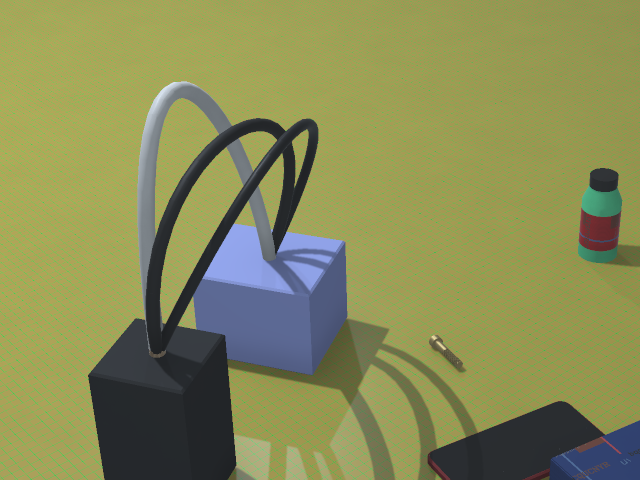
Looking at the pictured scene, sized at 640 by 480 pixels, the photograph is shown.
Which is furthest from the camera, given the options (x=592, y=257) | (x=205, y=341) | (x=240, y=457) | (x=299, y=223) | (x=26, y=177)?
(x=26, y=177)

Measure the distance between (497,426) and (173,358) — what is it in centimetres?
31.4

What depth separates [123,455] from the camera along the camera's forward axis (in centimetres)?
106.5

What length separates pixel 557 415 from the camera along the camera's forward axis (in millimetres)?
1180

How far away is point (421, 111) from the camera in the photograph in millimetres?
1754

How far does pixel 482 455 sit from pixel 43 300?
0.52 meters

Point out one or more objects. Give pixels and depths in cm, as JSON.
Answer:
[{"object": "bolt", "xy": [445, 351], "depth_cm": 126.8}, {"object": "phone", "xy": [515, 446], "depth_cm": 114.5}]

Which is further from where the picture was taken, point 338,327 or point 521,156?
point 521,156

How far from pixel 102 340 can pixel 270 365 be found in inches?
7.18

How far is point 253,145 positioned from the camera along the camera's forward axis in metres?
1.68

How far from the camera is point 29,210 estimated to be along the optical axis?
1556 millimetres

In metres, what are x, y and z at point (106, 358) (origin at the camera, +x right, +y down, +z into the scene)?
(-0.173, 0.096, 1.046)

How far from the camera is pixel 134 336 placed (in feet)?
3.52

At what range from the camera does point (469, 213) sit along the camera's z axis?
151.5 centimetres

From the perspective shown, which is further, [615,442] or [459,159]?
[459,159]

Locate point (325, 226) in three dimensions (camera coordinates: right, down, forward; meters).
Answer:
(0.006, -0.016, 1.500)

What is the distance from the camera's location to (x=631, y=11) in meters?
2.04

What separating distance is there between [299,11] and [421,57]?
0.27 metres
